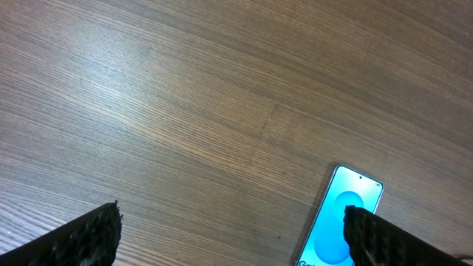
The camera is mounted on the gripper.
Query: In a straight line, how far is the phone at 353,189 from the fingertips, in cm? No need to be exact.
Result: The gap is 26 centimeters.
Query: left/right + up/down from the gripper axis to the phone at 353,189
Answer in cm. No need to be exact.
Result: Shift 15 centimeters to the right and 13 centimeters down.
